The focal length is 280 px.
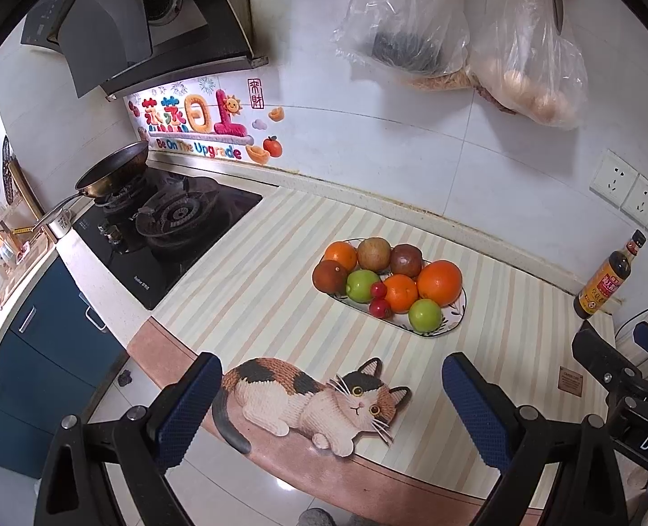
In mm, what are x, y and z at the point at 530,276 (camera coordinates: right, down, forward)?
(471, 26, 505)

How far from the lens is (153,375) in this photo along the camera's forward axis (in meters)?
0.402

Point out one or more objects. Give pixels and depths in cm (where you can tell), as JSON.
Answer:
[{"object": "cat-shaped mat", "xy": [315, 400], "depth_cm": 37.9}, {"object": "gas stove", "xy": [166, 224], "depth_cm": 62.8}, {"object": "pan", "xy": [112, 170]}, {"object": "oval patterned plate", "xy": [456, 312], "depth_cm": 44.2}, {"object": "dark sauce bottle", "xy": [607, 278]}]

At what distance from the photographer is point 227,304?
49.7 centimetres

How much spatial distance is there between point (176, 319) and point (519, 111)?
67.8 cm

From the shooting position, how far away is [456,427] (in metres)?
0.331

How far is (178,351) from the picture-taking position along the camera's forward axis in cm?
43.5

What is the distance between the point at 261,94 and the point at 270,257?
0.393 meters

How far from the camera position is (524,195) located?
42.3 centimetres

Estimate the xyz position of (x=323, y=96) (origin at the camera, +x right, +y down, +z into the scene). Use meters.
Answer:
(-0.003, -0.348, 0.502)

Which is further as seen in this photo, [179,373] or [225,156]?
[225,156]

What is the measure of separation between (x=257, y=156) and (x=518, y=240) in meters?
0.699

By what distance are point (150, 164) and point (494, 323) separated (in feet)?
4.286

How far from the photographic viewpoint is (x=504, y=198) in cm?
45.6

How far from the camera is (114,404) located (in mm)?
1020

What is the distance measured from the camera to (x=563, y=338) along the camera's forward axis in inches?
15.66

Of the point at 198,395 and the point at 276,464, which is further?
the point at 276,464

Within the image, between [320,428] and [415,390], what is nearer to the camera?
[320,428]
